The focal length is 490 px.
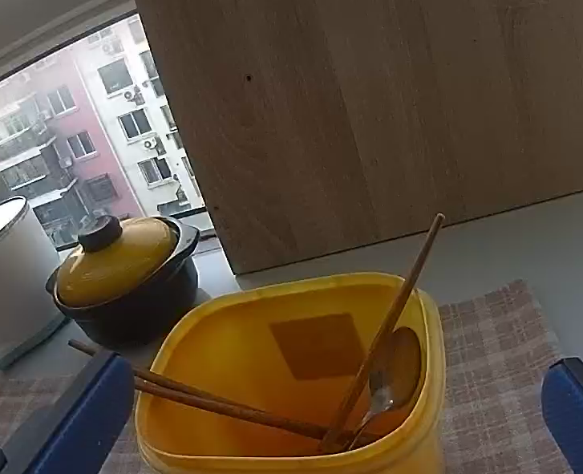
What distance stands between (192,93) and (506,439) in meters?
0.417

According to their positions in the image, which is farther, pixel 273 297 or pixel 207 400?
pixel 273 297

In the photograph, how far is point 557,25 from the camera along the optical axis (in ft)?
1.326

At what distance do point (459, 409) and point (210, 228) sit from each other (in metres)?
0.417

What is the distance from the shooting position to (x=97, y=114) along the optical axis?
0.633 metres

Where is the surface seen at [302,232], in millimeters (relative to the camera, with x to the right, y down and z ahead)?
(12, -5, 533)

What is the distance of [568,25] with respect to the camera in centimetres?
40.2

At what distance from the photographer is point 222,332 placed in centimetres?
28.4

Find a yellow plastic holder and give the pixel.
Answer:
(329,446)

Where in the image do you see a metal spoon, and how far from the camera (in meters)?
(392,378), 0.252 meters

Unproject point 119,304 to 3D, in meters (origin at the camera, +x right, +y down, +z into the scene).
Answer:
(-0.168, 0.066, 0.458)

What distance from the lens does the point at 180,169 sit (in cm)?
67.0

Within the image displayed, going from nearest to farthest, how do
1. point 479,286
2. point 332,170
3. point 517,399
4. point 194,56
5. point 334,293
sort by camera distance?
1. point 334,293
2. point 517,399
3. point 479,286
4. point 194,56
5. point 332,170

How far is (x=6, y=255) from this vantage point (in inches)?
20.57

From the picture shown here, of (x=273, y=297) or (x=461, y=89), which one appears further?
(x=461, y=89)

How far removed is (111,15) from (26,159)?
288mm

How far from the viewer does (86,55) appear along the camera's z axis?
0.585 meters

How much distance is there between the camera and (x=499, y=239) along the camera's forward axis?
46.4 centimetres

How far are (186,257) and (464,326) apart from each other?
0.275m
